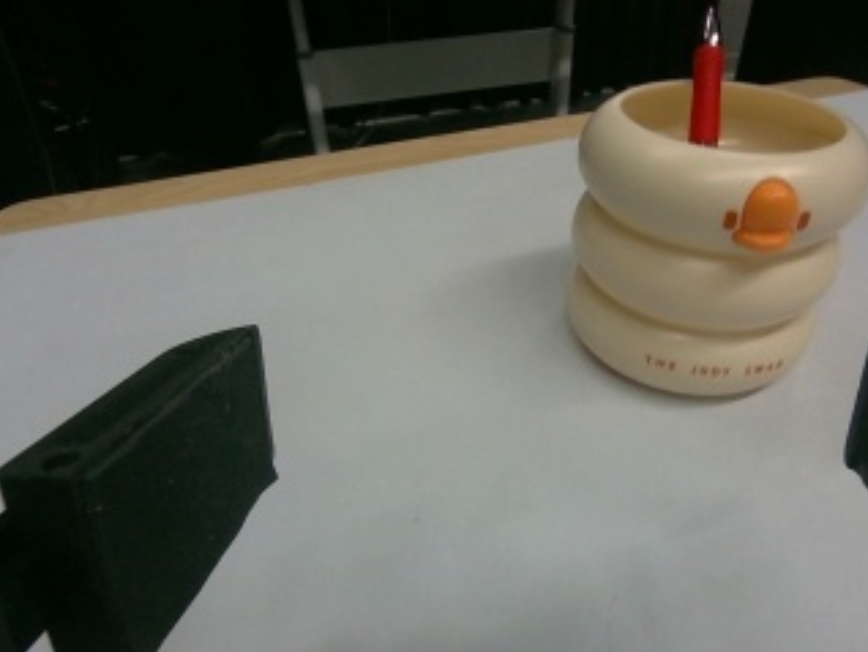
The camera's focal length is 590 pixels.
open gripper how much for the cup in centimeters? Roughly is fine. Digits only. 10
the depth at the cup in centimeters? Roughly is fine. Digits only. 18
